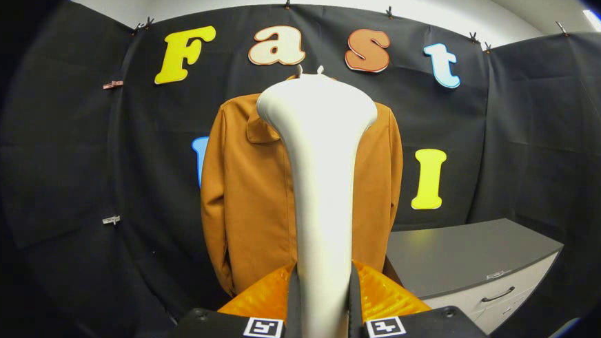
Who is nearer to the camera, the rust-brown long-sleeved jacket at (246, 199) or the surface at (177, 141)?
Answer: The rust-brown long-sleeved jacket at (246, 199).
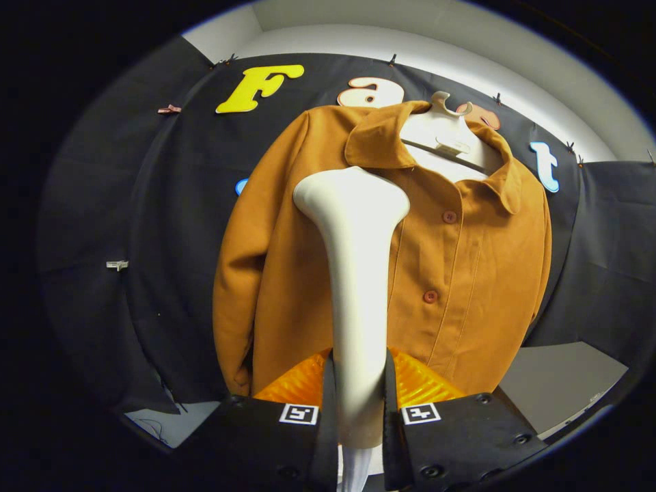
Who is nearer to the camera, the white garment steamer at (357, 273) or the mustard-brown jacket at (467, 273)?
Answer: The white garment steamer.
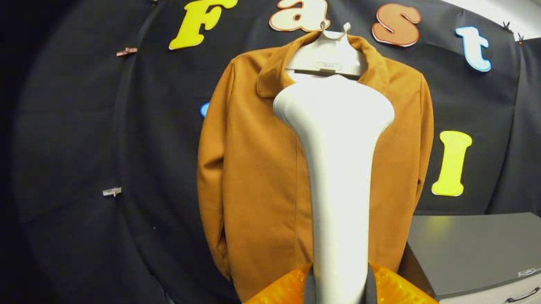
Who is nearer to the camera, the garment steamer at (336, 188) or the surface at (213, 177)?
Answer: The garment steamer at (336, 188).
